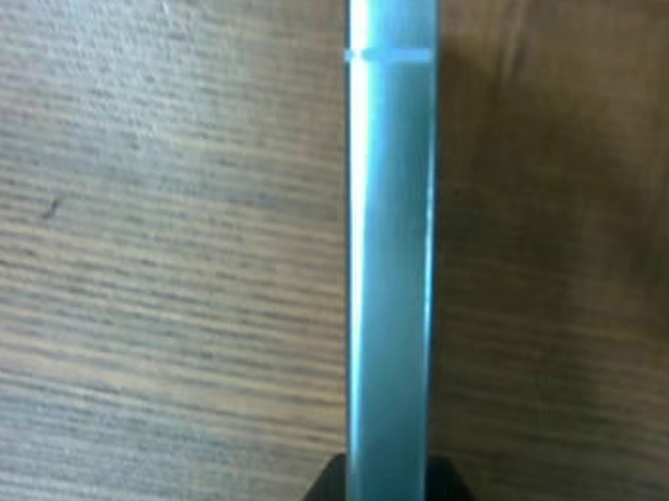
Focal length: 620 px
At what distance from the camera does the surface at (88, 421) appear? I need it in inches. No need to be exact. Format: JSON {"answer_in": 6}
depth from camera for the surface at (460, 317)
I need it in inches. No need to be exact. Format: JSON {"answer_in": 5}
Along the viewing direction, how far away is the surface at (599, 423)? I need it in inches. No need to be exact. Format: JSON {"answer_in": 5}
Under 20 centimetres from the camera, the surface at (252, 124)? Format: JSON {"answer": true}
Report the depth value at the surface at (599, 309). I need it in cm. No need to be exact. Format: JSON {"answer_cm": 12}
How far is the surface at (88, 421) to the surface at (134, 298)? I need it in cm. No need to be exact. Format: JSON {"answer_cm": 3}
